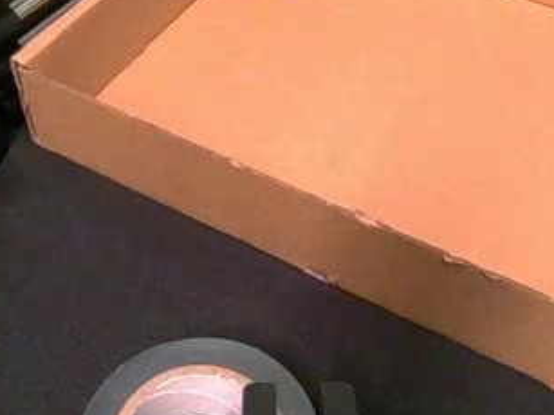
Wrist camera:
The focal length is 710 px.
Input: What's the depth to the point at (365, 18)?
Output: Approx. 32.1 cm.
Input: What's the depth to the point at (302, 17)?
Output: Approx. 31.9 cm.
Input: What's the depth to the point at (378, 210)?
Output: Approx. 25.1 cm.
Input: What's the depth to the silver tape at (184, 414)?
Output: Approx. 19.4 cm.
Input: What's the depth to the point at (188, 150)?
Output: Approx. 21.8 cm.
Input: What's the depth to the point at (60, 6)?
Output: Approx. 26.3 cm.
